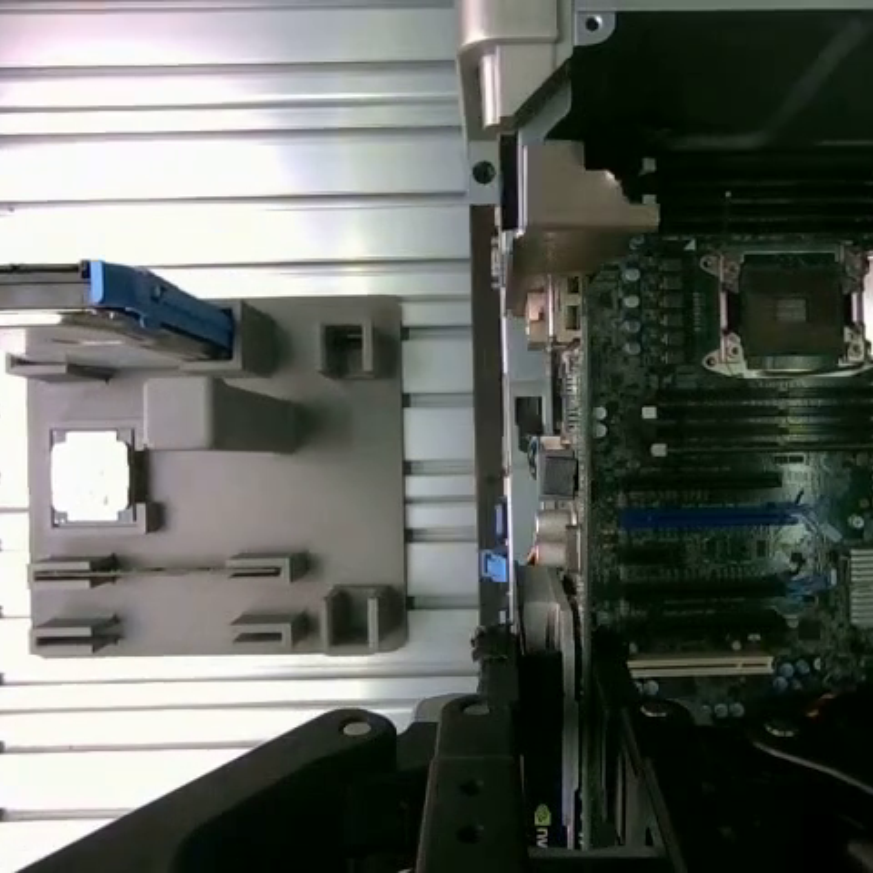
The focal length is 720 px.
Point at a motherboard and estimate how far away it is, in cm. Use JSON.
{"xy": [810, 513], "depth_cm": 40.7}
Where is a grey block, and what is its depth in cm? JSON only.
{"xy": [195, 413], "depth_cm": 27.7}
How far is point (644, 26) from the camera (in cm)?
27.6
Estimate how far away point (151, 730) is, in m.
0.42
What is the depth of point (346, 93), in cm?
42.5
